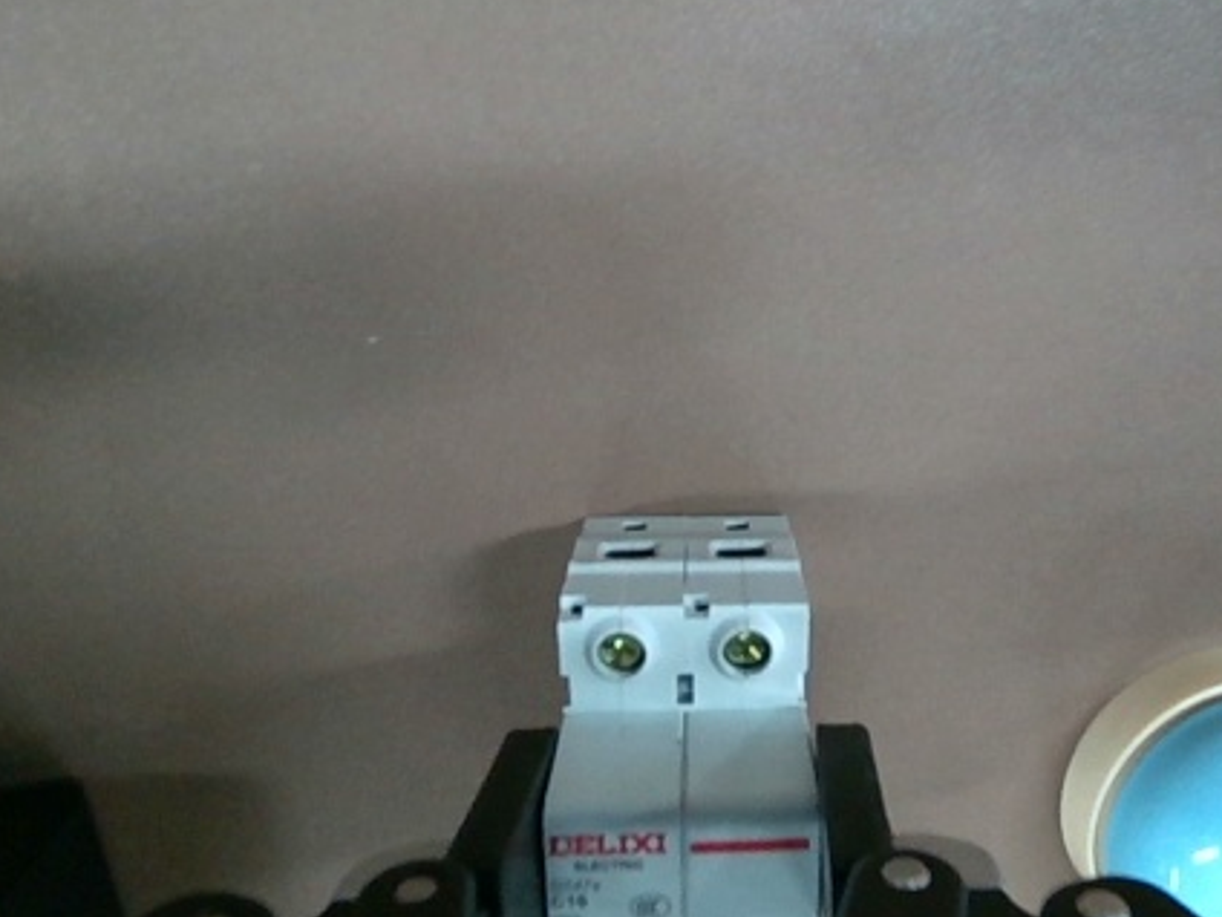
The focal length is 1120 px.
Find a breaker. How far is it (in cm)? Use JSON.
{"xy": [678, 823], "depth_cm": 13.9}
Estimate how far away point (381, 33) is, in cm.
17.4
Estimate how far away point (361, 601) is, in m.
0.195
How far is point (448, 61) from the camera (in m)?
0.176
